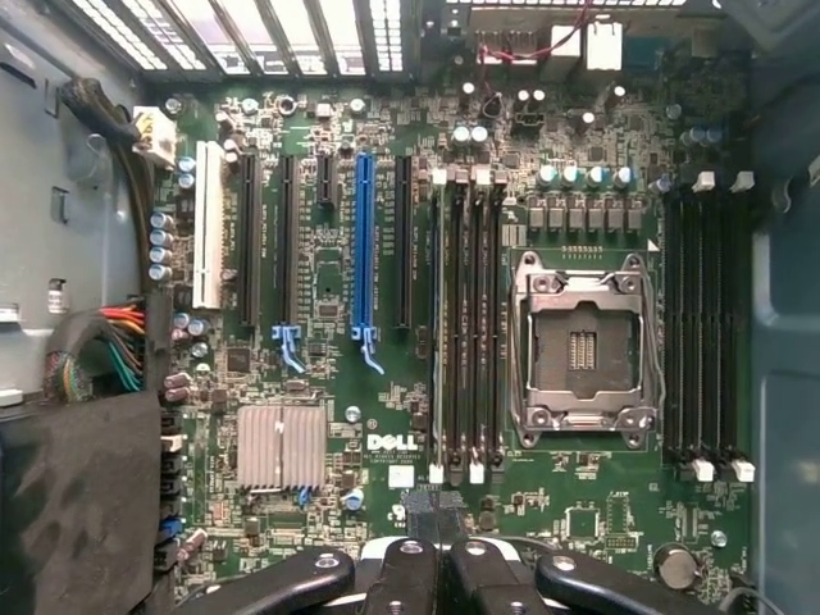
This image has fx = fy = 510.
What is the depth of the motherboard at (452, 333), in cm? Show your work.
Real size ~ 30.1 cm
Edge pixels: (173, 337), (744, 329)
Apparent size = sqrt((744 - 173)**2 + (337 - 329)**2) = 571 px
Distance = focal length * real size / apparent size = 510 * 30.1 / 571 = 26.9 cm
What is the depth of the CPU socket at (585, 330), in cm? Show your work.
Real size ~ 8.4 cm
Edge pixels: (584, 430), (586, 270)
Apparent size = sqrt((586 - 584)**2 + (430 - 270)**2) = 160 px
Distance = focal length * real size / apparent size = 510 * 8.4 / 160 = 26.8 cm
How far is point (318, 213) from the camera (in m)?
0.272
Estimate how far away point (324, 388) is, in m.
0.269
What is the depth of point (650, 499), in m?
0.267
